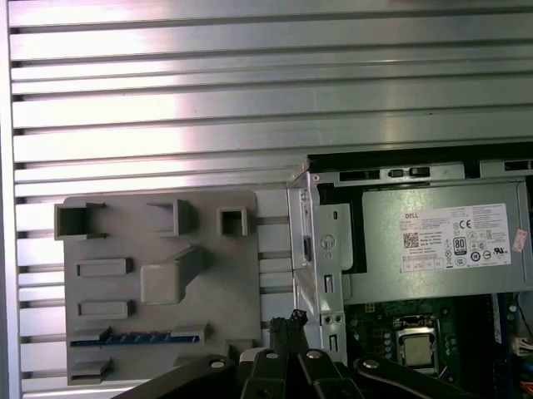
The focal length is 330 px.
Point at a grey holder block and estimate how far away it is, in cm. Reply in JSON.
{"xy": [165, 278], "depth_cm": 23.3}
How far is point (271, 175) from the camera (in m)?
0.38
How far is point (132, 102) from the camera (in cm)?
38.3
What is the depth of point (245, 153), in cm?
38.4
